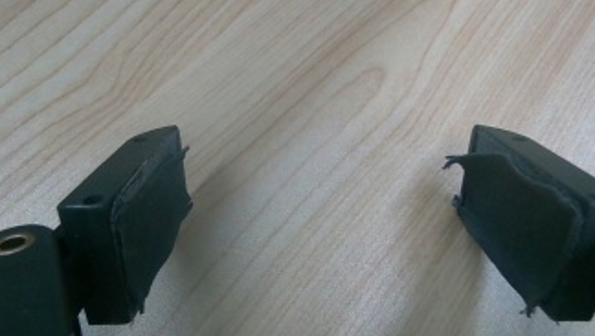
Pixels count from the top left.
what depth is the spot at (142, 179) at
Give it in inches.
~2.9 inches
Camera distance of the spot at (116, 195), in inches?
~2.6 inches
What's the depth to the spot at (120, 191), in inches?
~2.7 inches
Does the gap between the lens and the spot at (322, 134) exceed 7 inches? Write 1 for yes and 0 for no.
0
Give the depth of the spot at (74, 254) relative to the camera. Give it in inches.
~2.6 inches
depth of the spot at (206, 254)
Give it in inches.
~4.0 inches
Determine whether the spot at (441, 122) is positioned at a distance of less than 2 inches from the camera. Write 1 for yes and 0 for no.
0
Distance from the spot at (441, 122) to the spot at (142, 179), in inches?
~3.3 inches
